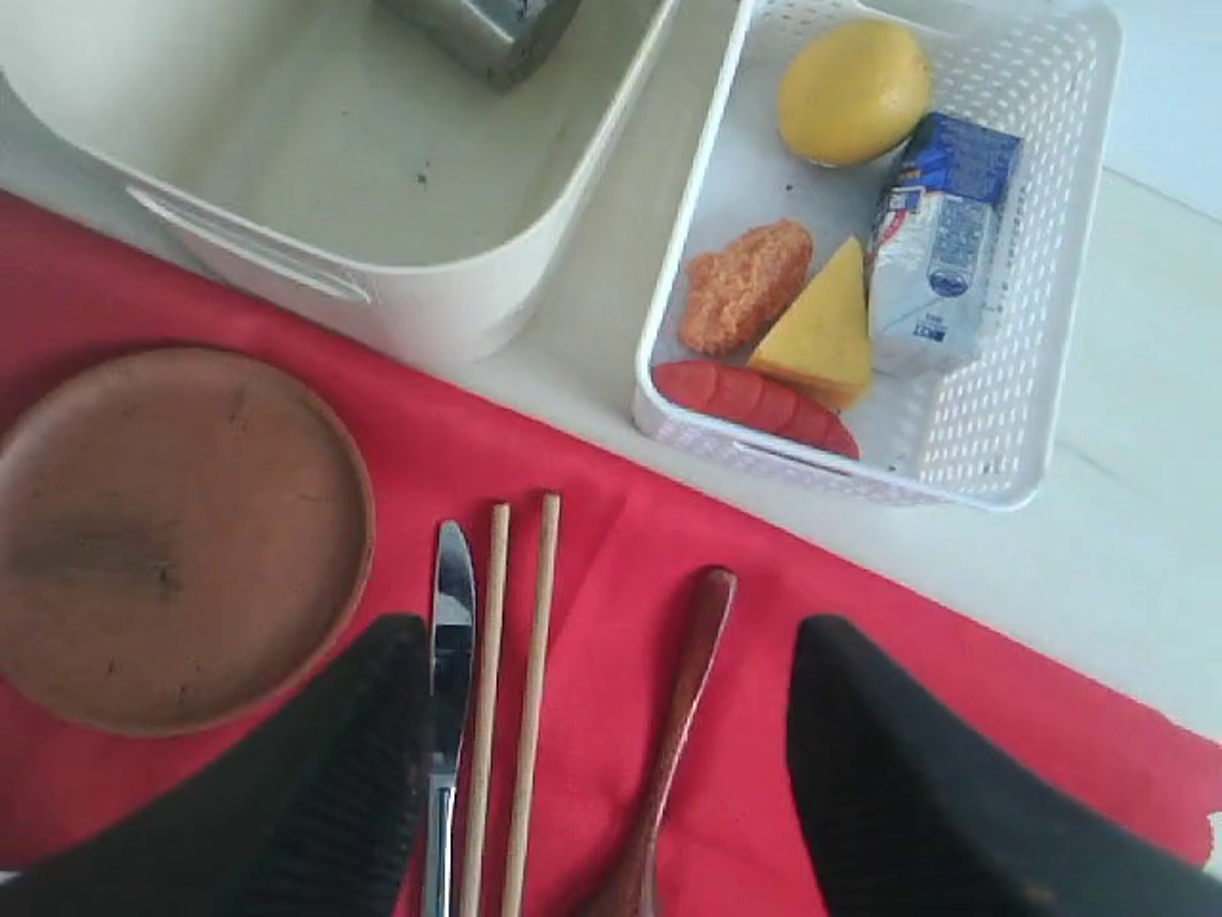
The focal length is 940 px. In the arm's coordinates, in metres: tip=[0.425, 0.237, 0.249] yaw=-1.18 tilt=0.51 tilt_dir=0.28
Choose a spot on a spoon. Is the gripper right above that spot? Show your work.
Spoon: at (631, 889)
Going straight down, the gripper lands at: (553, 603)
Gap right in the image ≈ 0.032 m
Gap up in the image ≈ -0.104 m
Image right, in the arm's axes = (cos(yaw), sin(yaw)) = (cos(-1.18), sin(-1.18)) = (0.381, -0.925)
Image up, in the arm's axes = (-sin(yaw), cos(yaw)) = (0.925, 0.381)
Move = gap right × image right + gap up × image up = 0.032 × (0.381, -0.925) + (-0.104) × (0.925, 0.381) = (-0.084, -0.069) m
Goal = tip + move = (0.425, 0.237) + (-0.084, -0.069) = (0.341, 0.168) m
Length of the move = √((-0.084)² + (-0.069)²) = 0.109 m
Lined up (within 0.02 m)? 0.109 ≥ 0.02, so no
